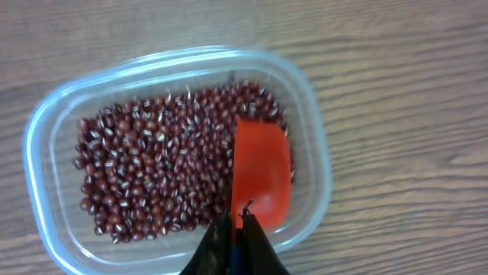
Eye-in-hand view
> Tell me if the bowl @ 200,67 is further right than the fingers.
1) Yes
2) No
2) No
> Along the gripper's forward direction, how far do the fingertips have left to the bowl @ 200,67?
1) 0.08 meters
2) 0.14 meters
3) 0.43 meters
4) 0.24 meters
2) 0.14 meters
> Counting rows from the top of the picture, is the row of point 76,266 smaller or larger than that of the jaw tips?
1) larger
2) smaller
1) larger
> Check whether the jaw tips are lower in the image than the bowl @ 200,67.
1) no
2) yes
2) yes
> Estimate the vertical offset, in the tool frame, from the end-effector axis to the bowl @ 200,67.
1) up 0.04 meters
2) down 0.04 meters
1) up 0.04 meters
